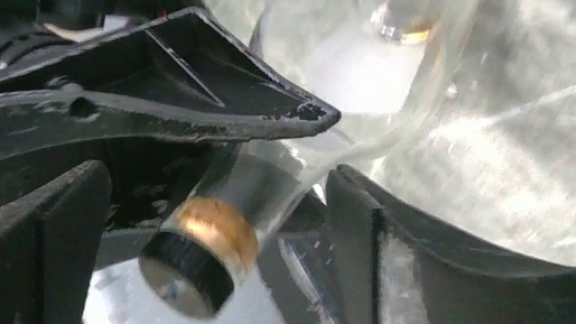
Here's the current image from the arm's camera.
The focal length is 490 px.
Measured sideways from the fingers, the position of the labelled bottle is 101 millimeters right.
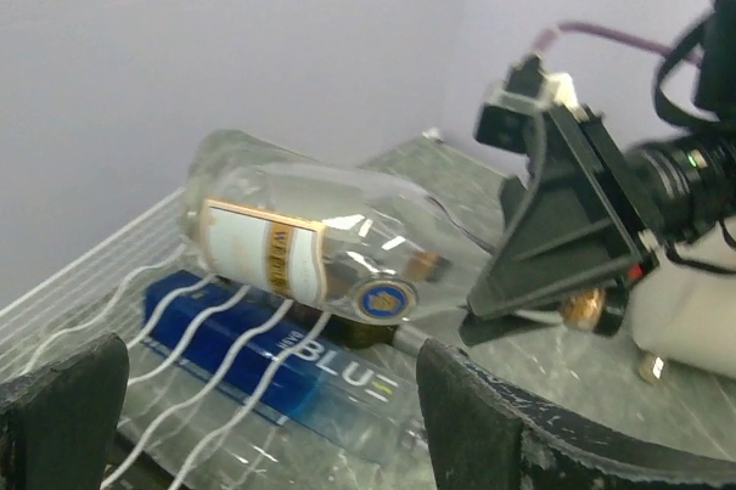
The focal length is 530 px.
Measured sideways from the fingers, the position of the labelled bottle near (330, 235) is 26 millimeters right.
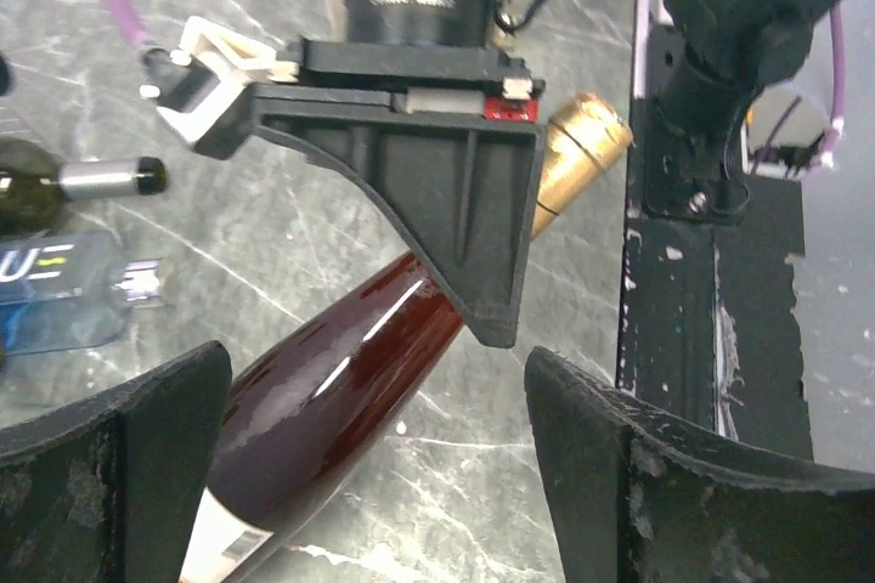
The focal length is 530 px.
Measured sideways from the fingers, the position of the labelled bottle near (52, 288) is 209 millimeters left.
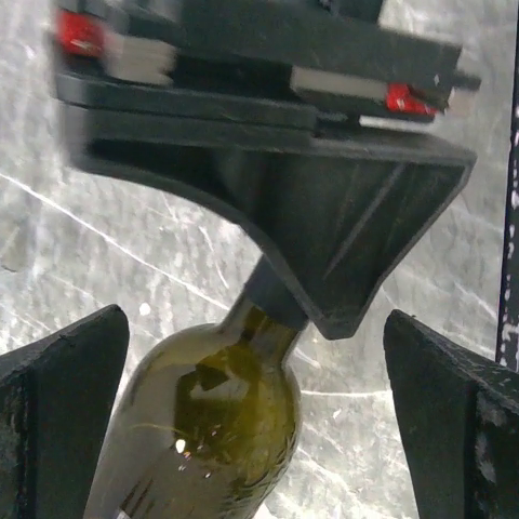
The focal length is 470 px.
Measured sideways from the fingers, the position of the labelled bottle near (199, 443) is 18 millimeters left.
